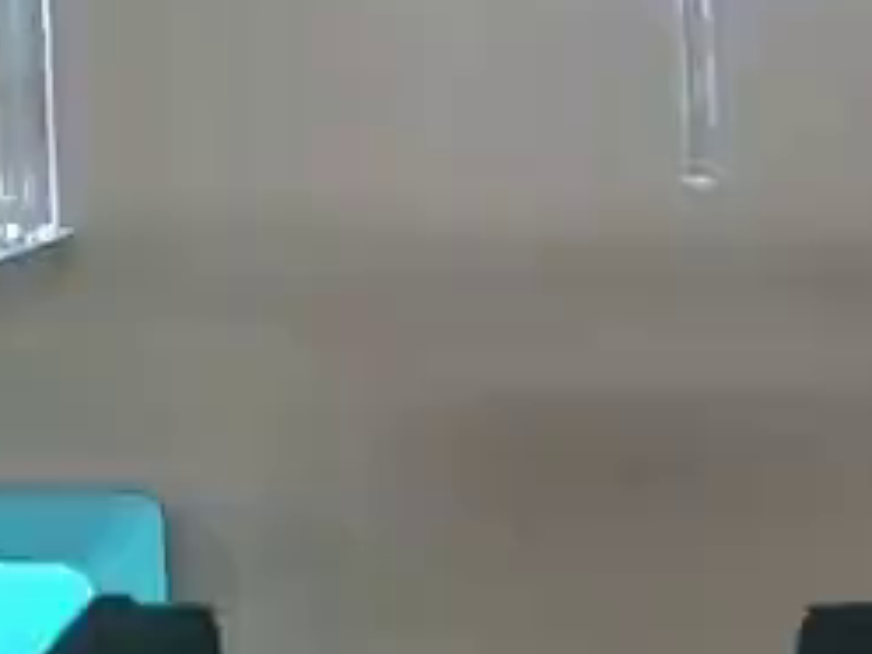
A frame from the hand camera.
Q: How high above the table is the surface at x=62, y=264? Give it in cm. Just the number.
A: 0.0
